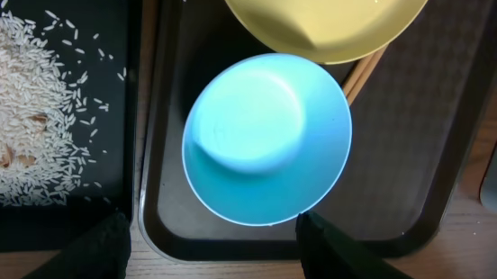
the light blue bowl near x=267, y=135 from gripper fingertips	6 in
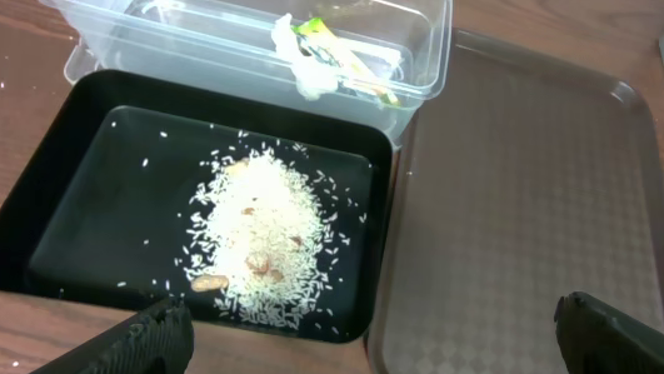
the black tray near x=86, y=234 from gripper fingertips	13 in
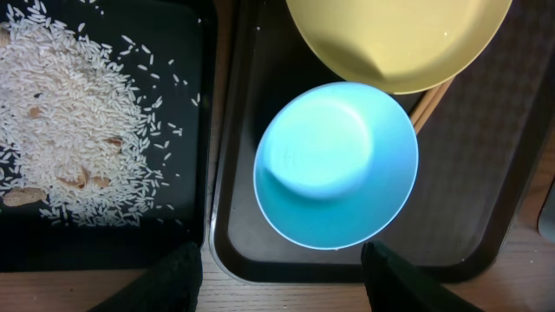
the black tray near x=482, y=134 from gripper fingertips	10 in
